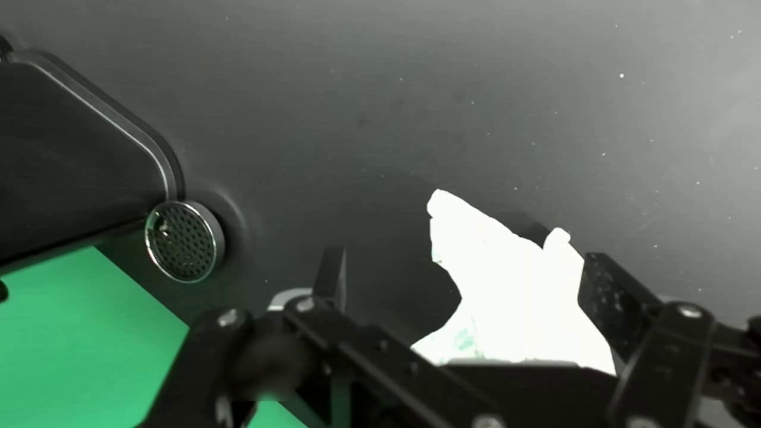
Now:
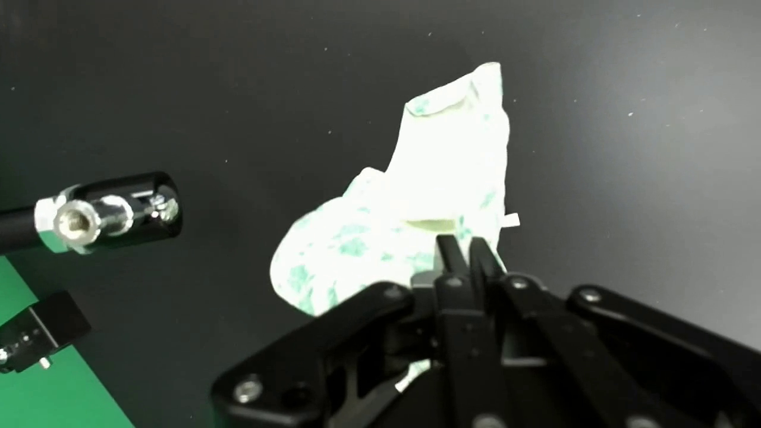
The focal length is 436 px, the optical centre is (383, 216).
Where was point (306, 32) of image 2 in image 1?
[498, 178]
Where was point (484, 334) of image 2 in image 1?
on the gripper
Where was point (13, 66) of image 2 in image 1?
[267, 263]
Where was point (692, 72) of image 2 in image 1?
out of view
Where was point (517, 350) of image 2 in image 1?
on the gripper
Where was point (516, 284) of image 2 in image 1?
on the gripper
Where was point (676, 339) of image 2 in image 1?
on the gripper
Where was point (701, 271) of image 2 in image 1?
out of view
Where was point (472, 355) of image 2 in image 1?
on the gripper
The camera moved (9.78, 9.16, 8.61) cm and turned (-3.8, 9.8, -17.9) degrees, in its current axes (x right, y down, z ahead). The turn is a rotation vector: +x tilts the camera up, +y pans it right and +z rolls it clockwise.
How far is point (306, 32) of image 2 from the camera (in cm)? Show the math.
In image 1: (498, 178)
Lens distortion: small
Corrected for the turn = (498, 178) rotated by (3.8, -9.8, 17.9) degrees = (433, 176)
Shift in y = 176 - 32 = 144 px
Pixels from centre = 176 - 216 = -40 px
Depth = (focal length * move down - pixels from centre * move ahead) / shift = (436 * 9.16 - (-40) * 8.61) / 144 = (3993.76 - (-344.4)) / 144 = 4338.16 / 144 = 30.1 cm
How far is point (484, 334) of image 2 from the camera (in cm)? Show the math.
In image 1: it moves with the camera, so can't triangulate
Estimated depth: about 9.6 cm
